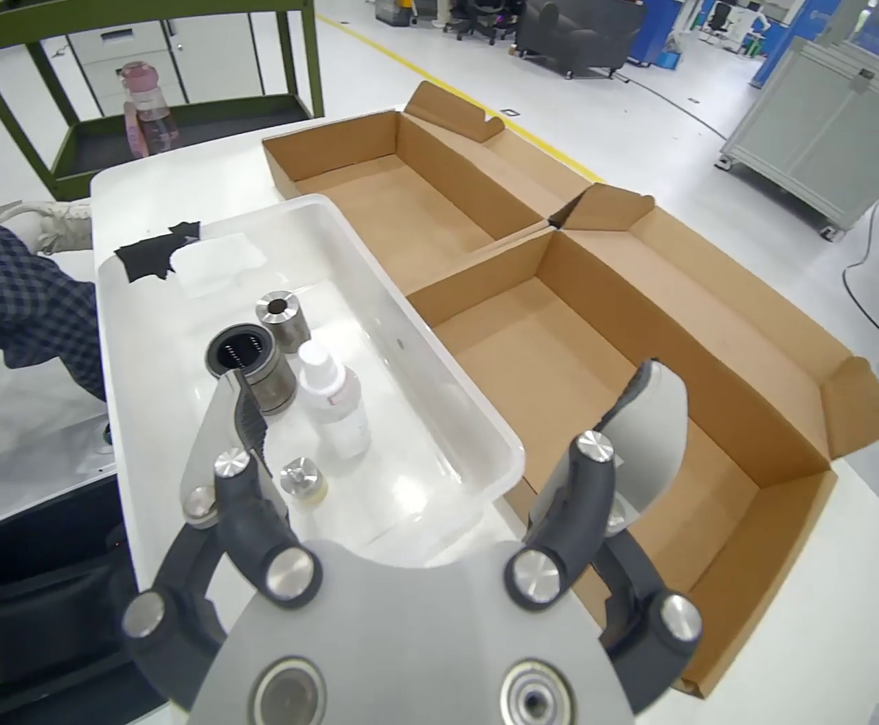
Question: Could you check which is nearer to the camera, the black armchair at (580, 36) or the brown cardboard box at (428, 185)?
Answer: the brown cardboard box

